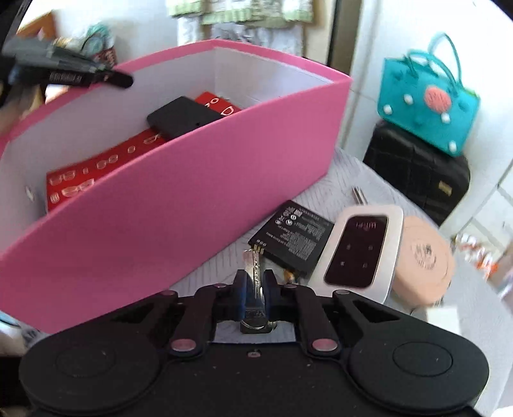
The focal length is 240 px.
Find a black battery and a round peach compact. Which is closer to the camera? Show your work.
Black battery: pixel (293, 237), depth ≈ 18.7 cm
Round peach compact: pixel (423, 259), depth ≈ 15.8 cm
Compare the depths: 15.8 < 18.7
Closer: round peach compact
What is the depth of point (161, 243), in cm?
13.2
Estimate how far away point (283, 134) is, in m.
0.149
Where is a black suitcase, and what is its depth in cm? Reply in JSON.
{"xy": [416, 173], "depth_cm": 59.9}
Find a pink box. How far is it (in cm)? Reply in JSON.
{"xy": [179, 205], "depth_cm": 12.4}
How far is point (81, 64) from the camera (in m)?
0.153
